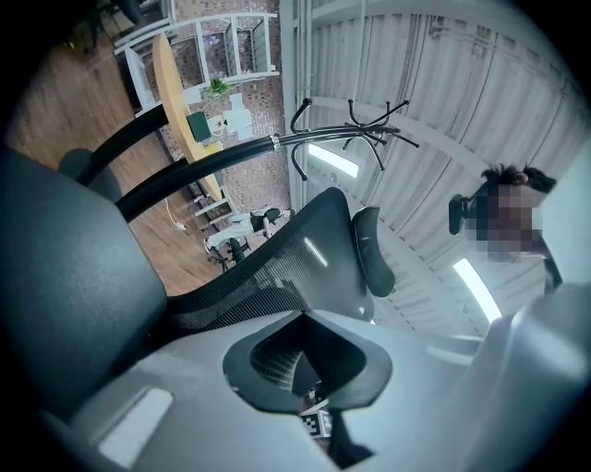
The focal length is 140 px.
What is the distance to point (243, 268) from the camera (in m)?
0.218

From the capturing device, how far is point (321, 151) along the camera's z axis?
195.5cm

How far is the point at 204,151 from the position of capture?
0.713 m

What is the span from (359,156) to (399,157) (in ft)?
2.253

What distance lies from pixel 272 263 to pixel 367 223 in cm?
30.9

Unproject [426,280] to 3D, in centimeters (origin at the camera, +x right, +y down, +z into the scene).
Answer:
(205.7, 68.6, 173.7)

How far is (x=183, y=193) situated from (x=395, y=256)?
3.706 m

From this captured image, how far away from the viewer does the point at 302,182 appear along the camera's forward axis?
3.147 m

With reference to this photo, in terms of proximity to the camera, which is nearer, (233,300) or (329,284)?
(233,300)

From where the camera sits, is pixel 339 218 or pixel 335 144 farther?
pixel 335 144

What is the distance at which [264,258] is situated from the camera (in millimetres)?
240

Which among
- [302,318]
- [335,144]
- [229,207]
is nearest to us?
[302,318]

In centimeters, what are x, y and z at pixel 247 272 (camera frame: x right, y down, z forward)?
(-8.5, 5.7, 22.3)

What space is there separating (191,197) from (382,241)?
11.741 ft

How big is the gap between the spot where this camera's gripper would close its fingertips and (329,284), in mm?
241

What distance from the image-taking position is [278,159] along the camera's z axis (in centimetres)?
283.4

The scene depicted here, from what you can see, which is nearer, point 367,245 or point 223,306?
point 223,306

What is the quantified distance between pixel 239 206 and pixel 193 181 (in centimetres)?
307.4

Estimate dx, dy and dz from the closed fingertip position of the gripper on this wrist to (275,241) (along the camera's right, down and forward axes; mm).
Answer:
(-50, -48, 143)

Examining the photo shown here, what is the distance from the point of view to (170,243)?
1090mm

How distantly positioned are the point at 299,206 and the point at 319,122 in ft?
7.101

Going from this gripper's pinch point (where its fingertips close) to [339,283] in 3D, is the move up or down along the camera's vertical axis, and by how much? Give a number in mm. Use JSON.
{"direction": "down", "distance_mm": 68}

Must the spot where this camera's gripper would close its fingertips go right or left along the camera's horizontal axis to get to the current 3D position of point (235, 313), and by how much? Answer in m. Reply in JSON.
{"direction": "left", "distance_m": 0.114}

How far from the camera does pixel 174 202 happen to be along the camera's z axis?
1447mm

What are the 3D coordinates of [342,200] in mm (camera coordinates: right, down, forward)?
(117, -102, 358)

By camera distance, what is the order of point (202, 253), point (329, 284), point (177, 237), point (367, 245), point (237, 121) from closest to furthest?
point (329, 284)
point (367, 245)
point (237, 121)
point (177, 237)
point (202, 253)

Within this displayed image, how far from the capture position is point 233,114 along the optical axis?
2.106 ft
